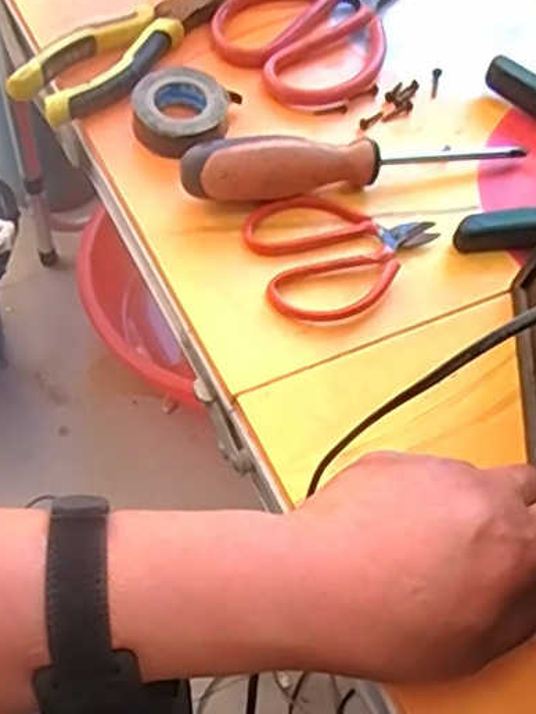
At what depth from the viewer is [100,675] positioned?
0.830 ft

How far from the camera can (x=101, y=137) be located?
0.47m

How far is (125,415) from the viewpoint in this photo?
0.97 m

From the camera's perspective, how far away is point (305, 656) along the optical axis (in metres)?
0.27

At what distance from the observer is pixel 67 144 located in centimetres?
49.5

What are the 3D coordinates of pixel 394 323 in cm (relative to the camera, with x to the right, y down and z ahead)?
(6.5, -1.6, 42.3)

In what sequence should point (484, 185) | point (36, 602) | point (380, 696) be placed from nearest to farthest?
point (36, 602), point (380, 696), point (484, 185)

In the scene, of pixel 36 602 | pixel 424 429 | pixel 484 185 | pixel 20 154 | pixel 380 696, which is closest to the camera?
pixel 36 602

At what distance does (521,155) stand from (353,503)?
282 millimetres

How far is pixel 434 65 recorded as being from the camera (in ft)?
1.73

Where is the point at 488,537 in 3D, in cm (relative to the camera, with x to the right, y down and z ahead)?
(7.9, 6.5, 28.4)

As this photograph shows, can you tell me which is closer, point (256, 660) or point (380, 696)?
point (256, 660)

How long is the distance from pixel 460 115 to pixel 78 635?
0.40 meters

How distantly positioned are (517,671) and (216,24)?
41.5 cm

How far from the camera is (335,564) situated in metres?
0.28

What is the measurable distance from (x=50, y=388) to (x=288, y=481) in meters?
0.70

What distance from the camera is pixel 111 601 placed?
252 mm

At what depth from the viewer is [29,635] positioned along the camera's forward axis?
9.59 inches

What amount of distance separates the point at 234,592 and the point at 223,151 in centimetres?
24.2

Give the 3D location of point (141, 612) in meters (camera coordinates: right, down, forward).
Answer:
(-0.042, 0.086, 0.254)

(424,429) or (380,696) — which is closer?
(380,696)

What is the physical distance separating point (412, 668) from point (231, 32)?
409 millimetres
